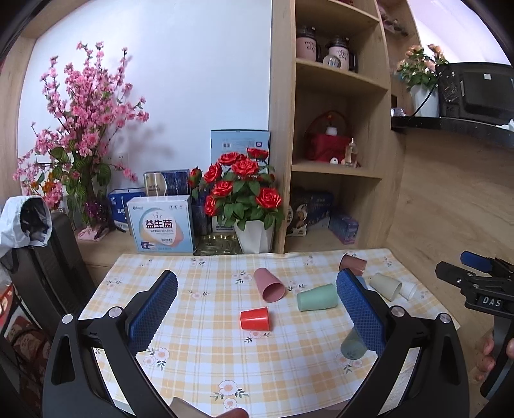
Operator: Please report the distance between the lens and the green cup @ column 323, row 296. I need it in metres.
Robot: around 0.478 m
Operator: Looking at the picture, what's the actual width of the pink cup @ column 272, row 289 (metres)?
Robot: around 0.064 m
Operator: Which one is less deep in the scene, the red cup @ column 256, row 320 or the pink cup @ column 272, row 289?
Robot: the red cup
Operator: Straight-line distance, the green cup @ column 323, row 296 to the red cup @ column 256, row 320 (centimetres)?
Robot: around 19.5 cm
